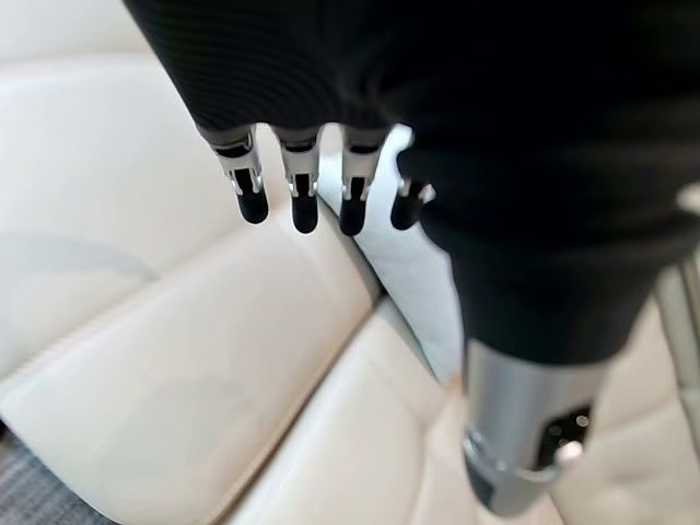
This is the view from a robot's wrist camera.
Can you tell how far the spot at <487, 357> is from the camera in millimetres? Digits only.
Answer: 74
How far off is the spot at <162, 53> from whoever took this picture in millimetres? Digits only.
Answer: 67
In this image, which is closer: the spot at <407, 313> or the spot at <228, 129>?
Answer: spot at <228, 129>
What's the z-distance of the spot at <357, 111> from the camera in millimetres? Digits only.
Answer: 80
